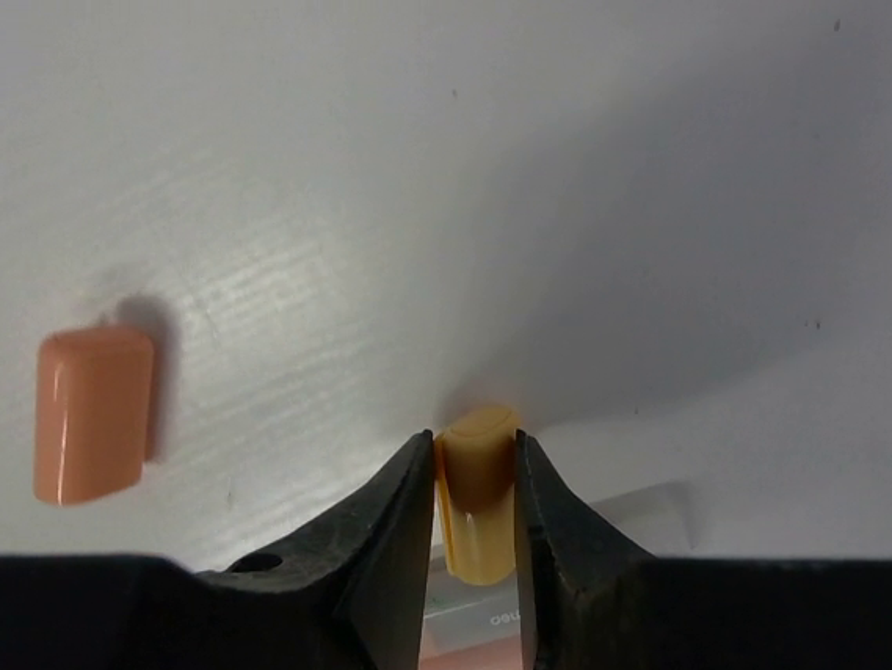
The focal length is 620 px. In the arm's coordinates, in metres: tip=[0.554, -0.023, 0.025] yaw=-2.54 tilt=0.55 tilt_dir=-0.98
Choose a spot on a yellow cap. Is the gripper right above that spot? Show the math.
Yellow cap: pixel (474, 451)
Where the gripper would land: (473, 450)
Gap right in the picture ≈ 0.001 m
Gap up in the picture ≈ 0.004 m
Picture right, in the arm's axes = (cos(yaw), sin(yaw)) = (cos(-2.54), sin(-2.54)) = (-0.824, -0.566)
Picture up, in the arm's axes = (-sin(yaw), cos(yaw)) = (0.566, -0.824)
Move = gap right × picture right + gap up × picture up = 0.001 × (-0.824, -0.566) + 0.004 × (0.566, -0.824) = (0.001, -0.004) m
Goal = tip + move = (0.554, -0.023) + (0.001, -0.004) = (0.555, -0.027) m
Distance to move = √(0.001² + (-0.004)²) = 0.004 m
Lined up (within 0.02 m)? 0.004 < 0.02, so yes
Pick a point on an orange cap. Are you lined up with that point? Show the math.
Orange cap: pixel (94, 372)
Where the gripper would land: (473, 450)
Gap right in the picture ≈ -0.082 m
Gap up in the picture ≈ 0.024 m
Picture right, in the arm's axes = (cos(yaw), sin(yaw)) = (cos(-2.54), sin(-2.54)) = (-0.824, -0.566)
Picture up, in the arm's axes = (-sin(yaw), cos(yaw)) = (0.566, -0.824)
Move = gap right × picture right + gap up × picture up = -0.082 × (-0.824, -0.566) + 0.024 × (0.566, -0.824) = (0.081, 0.027) m
Goal = tip + move = (0.554, -0.023) + (0.081, 0.027) = (0.635, 0.004) m
Distance to move = √(0.081² + 0.027²) = 0.085 m
Lined up (within 0.02 m)? 0.085 ≥ 0.02, so no
